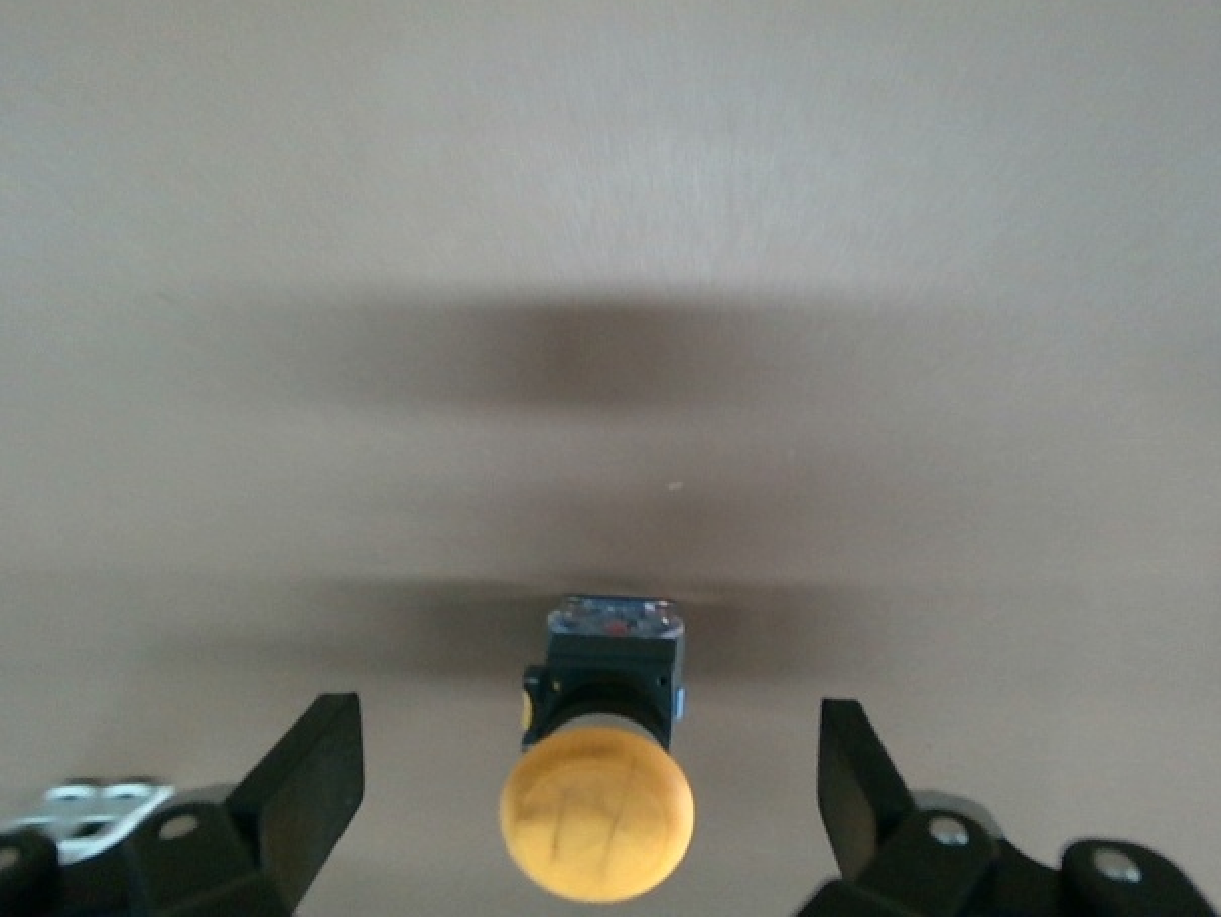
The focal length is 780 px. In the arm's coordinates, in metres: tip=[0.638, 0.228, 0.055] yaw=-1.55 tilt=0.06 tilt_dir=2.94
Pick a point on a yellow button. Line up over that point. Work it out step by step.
Yellow button: pixel (595, 807)
Spot straight below the gripper: (598, 720)
Offset right in the picture ≈ 0.001 m
Offset up in the picture ≈ -0.008 m
Picture right, in the arm's axes = (cos(yaw), sin(yaw)) = (cos(-1.55), sin(-1.55)) = (0.021, -1.000)
Picture up, in the arm's axes = (-sin(yaw), cos(yaw)) = (1.000, 0.021)
Move = offset right * picture right + offset up * picture up = 0.001 * (0.021, -1.000) + (-0.008) * (1.000, 0.021) = (-0.008, -0.001) m
New position = tip + move = (0.638, 0.228) + (-0.008, -0.001) = (0.630, 0.227) m
Length of the move = sqrt((-0.008)^2 + (-0.001)^2) = 0.008 m
Already lined up (within 0.02 m)? 0.008 < 0.02, so yes
